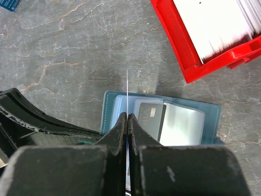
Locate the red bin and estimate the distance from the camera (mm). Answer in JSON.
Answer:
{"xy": [176, 49], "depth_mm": 187}

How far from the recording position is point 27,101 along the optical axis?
166 mm

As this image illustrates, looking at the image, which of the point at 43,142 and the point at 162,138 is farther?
the point at 162,138

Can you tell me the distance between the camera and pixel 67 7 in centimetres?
28.5

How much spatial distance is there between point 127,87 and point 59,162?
0.212 meters

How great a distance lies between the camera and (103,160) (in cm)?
3.3

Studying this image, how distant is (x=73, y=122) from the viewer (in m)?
0.280

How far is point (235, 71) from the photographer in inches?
7.69

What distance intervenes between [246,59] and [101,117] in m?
0.203

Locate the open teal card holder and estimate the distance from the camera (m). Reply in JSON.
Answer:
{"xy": [185, 124], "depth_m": 0.198}

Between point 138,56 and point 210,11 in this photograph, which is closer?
point 210,11

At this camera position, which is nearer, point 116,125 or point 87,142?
point 116,125

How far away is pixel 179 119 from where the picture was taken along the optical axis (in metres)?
0.202

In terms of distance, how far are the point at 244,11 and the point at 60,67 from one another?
10.80 inches

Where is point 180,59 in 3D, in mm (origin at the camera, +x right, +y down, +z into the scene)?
(59, -45, 185)

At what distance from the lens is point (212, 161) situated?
0.032 metres

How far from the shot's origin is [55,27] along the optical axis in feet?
0.966

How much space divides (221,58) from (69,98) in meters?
0.240

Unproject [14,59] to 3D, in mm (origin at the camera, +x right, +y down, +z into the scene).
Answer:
(-243, -82, 333)
